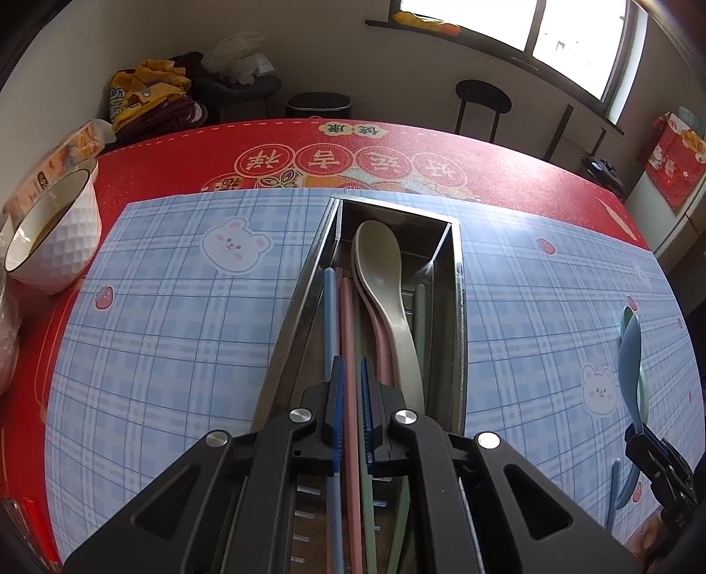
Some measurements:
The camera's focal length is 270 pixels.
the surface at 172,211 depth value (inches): 9.1
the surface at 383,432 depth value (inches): 3.0
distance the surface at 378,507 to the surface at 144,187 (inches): 16.0
